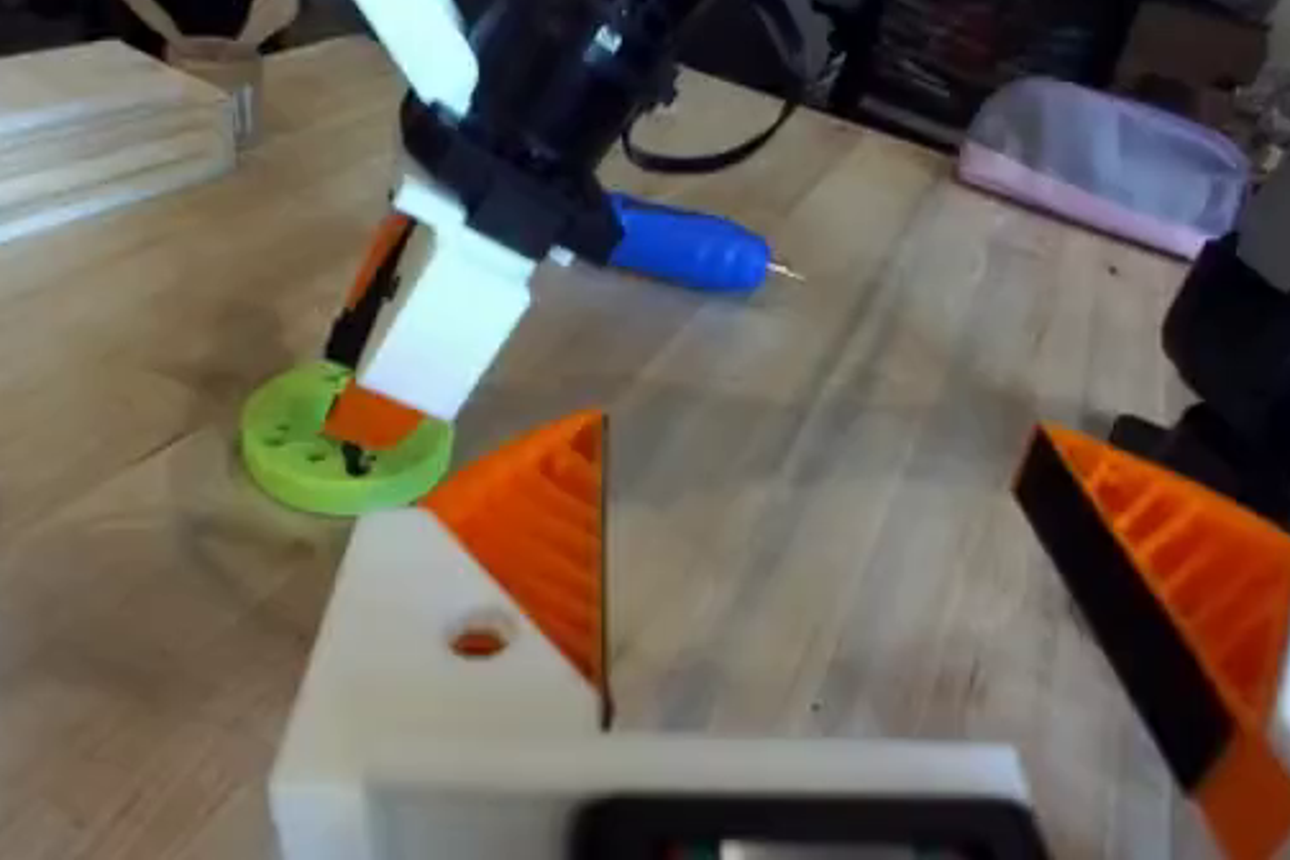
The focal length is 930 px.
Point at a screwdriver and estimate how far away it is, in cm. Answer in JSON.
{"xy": [676, 241], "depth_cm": 56.3}
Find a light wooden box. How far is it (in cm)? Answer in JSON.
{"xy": [26, 129], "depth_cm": 50.6}
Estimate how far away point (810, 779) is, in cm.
8.2
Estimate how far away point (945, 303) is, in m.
0.639
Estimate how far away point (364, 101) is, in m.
0.747
